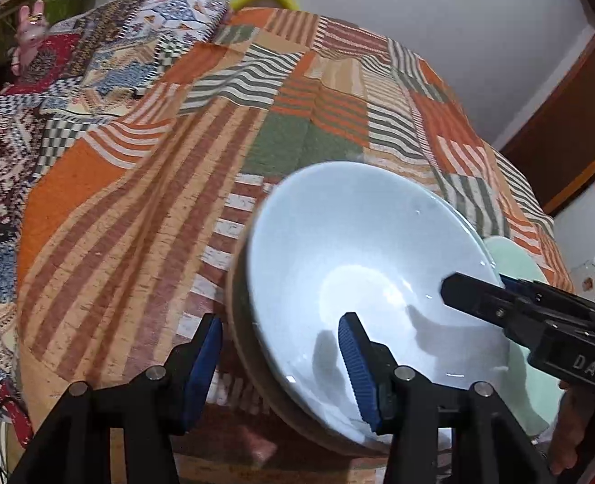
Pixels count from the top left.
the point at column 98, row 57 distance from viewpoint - 37 centimeters
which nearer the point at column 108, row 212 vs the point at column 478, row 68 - The point at column 108, row 212
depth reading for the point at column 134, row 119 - 30 centimeters
